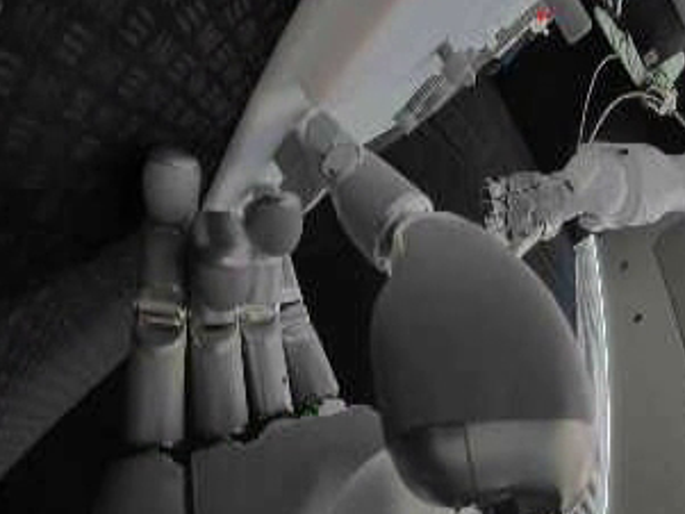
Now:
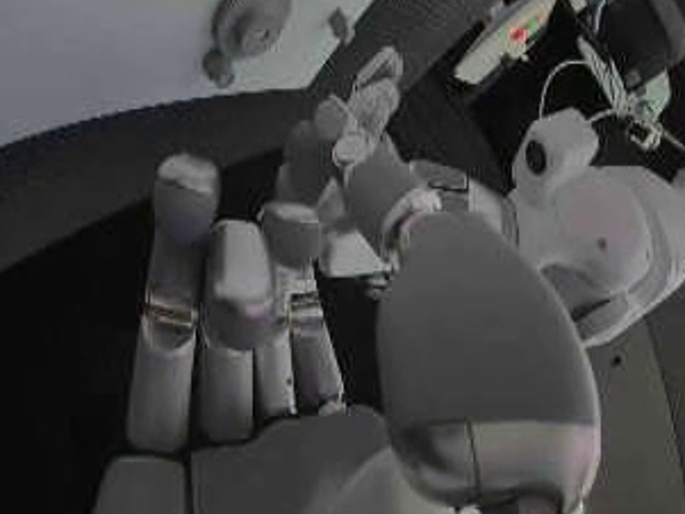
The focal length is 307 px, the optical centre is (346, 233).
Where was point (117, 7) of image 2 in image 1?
[390, 102]
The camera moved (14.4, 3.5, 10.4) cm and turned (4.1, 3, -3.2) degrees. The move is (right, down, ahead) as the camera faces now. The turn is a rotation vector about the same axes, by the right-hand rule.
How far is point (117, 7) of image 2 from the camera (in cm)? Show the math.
Match in image 1: (390, 102)
Lens distortion: too large to triangulate
Depth ≈ 11.7 cm
